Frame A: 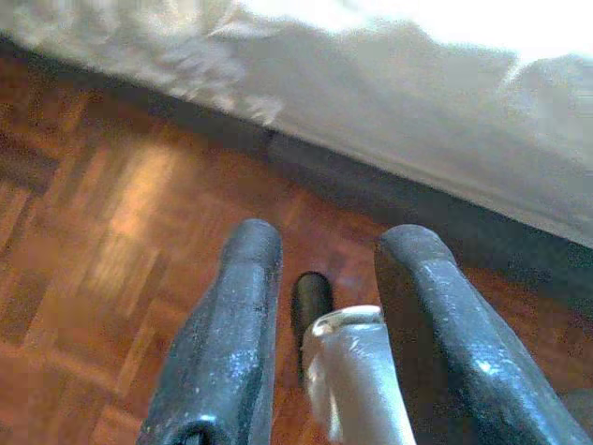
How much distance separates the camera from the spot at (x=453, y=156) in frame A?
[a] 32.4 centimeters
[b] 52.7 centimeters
[a]
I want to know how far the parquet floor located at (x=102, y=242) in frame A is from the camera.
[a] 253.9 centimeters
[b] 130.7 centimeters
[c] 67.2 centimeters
[c]
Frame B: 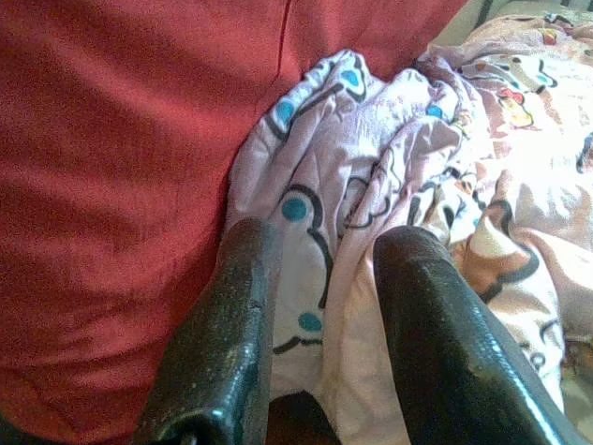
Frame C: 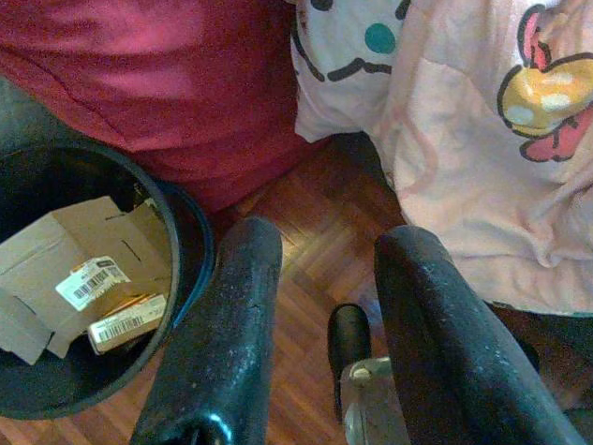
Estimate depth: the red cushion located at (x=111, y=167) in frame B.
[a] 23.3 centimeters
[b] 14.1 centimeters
[a]
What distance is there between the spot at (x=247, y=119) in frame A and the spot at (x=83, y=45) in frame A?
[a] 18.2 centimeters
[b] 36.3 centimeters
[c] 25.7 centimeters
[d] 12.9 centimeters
[a]
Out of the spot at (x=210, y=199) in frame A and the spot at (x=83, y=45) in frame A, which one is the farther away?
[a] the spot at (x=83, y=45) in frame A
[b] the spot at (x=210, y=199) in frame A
[b]
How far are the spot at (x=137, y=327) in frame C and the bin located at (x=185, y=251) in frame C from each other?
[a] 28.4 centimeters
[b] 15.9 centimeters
[b]
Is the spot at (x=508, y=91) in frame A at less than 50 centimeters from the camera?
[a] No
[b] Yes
[b]
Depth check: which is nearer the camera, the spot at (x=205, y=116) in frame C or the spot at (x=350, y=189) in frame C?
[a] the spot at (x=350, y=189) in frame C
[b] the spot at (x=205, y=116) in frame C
[b]
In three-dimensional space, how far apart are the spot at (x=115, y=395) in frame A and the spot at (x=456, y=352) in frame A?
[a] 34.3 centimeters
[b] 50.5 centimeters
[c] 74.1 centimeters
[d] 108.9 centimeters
[c]
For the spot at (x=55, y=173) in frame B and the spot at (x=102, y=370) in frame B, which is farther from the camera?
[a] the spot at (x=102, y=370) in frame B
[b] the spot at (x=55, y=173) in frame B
[a]
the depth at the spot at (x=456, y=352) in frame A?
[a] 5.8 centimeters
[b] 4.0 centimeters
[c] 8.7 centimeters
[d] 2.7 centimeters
[a]
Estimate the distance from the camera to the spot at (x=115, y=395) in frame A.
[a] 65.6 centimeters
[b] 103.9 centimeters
[a]
